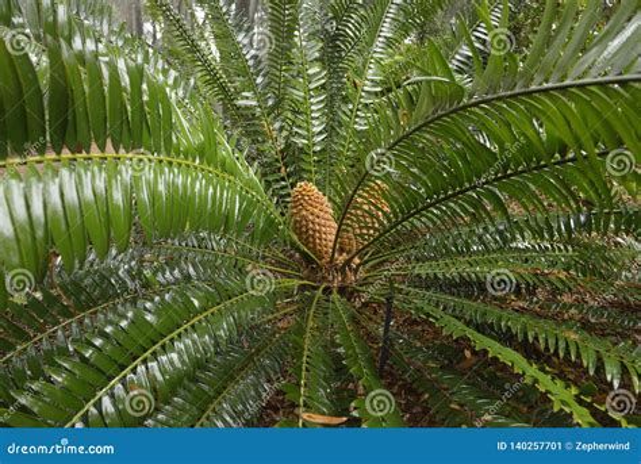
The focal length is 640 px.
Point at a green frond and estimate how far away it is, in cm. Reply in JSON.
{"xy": [513, 361], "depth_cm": 214.5}
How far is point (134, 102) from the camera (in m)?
2.064
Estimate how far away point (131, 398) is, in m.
2.165
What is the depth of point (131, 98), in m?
2.057
